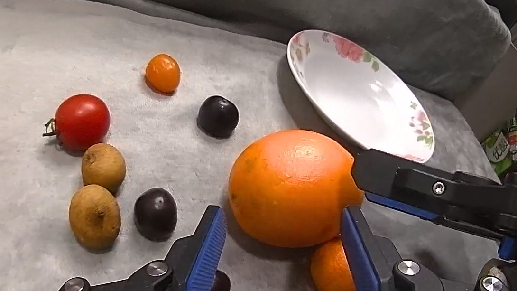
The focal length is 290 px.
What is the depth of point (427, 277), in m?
0.070
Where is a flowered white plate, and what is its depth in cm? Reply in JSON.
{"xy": [348, 86], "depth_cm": 31.3}
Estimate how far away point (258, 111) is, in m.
0.229
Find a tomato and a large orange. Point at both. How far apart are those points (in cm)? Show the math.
Tomato: at (79, 124), depth ~ 12.7 cm
Large orange: at (290, 184), depth ~ 13.1 cm
Offset across the image ~ 11.4 cm
Depth offset = 13.1 - 12.7 = 0.4 cm
Straight-line distance = sqrt(offset across the image**2 + depth offset**2) = sqrt(11.4**2 + 0.4**2) = 11.4 cm
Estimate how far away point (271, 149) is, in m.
0.141
